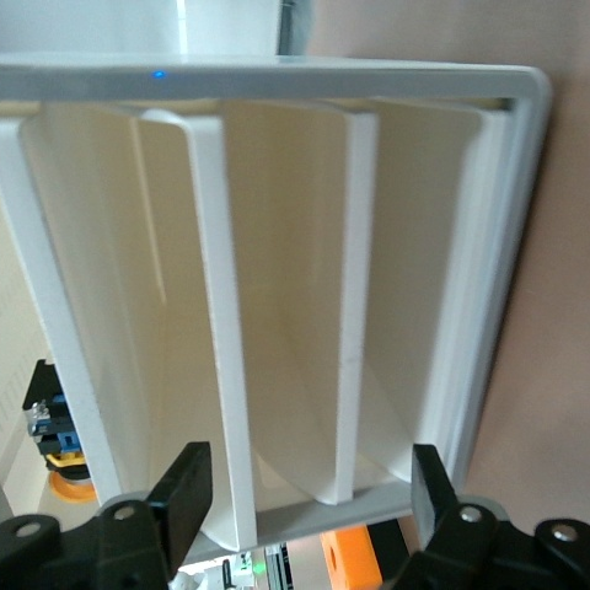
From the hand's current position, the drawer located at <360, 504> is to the right.
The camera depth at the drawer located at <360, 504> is 0.327 m.
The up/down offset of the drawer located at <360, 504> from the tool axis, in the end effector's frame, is 0.092 m down.
